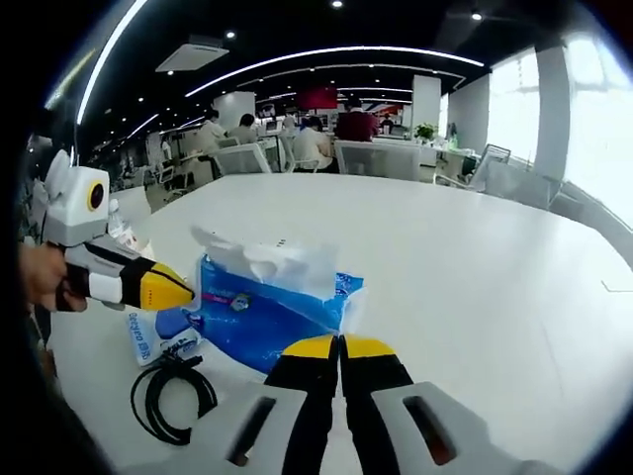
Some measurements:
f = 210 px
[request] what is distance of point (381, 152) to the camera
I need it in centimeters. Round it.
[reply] 94 centimeters
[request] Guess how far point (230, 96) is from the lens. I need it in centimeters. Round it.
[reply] 386 centimeters
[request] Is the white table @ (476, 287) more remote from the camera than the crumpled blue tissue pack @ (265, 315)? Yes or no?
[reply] yes
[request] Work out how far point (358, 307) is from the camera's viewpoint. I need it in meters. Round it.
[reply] 0.28 meters
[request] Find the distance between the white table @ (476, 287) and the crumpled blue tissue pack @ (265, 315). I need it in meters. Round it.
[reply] 0.33 meters
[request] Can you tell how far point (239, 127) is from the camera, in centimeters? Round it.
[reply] 249 centimeters
